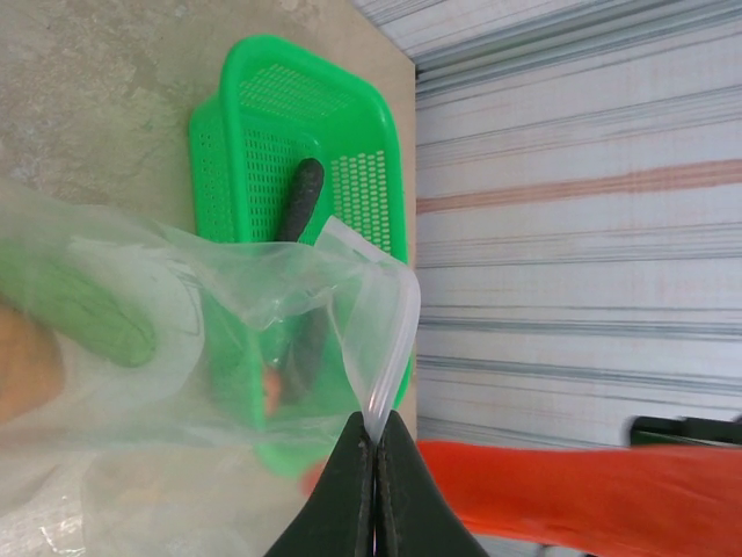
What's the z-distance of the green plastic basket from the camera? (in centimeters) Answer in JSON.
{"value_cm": 46.9}
